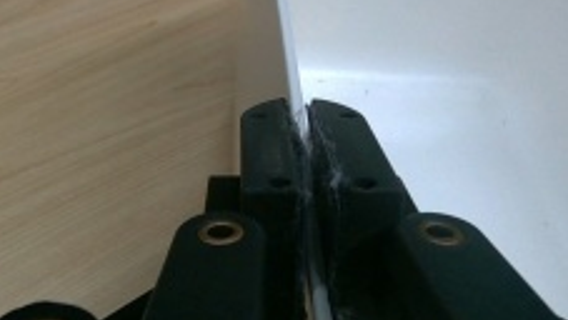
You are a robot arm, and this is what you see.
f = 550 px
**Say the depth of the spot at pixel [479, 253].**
72 millimeters

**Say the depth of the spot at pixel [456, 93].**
312 millimeters

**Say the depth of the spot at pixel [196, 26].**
337 millimeters

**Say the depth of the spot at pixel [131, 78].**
301 millimeters

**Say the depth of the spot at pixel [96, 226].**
240 millimeters

